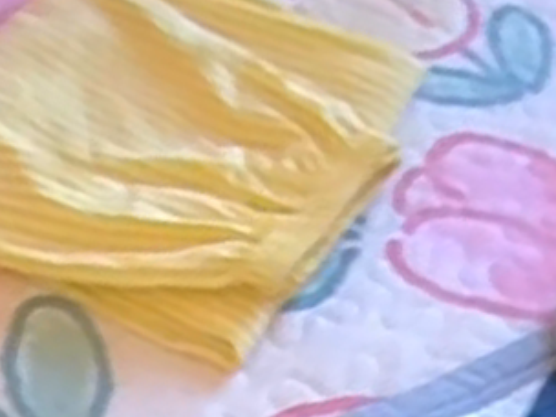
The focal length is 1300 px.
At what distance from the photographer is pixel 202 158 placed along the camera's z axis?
726mm

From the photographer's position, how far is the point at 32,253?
0.672 metres

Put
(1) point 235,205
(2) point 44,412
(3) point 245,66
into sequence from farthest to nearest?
(3) point 245,66 > (1) point 235,205 > (2) point 44,412

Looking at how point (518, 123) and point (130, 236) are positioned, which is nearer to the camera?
point (130, 236)

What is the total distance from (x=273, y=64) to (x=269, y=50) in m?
0.017

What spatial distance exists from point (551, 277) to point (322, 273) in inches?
4.98

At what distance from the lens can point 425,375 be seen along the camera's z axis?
0.670 meters

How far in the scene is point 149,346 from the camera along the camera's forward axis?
0.659 metres

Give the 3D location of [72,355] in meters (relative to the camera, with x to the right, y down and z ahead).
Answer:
(-0.104, 0.075, 0.651)

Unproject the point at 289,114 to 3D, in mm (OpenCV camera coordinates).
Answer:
(7, -54, 746)

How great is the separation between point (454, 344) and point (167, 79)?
23.7 centimetres

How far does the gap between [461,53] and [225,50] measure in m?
0.160

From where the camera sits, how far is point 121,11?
2.656 feet

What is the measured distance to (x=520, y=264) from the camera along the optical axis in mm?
732

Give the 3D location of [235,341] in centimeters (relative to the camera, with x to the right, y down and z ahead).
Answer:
(-2.2, 6.7, 65.8)

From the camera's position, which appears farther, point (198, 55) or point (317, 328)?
point (198, 55)

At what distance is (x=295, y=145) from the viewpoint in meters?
0.727

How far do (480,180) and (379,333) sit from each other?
0.135 meters

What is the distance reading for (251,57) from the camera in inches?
30.81

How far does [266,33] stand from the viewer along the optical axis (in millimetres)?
811

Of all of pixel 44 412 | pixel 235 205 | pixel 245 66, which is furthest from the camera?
pixel 245 66

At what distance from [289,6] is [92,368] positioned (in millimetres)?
319

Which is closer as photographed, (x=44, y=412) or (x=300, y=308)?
(x=44, y=412)
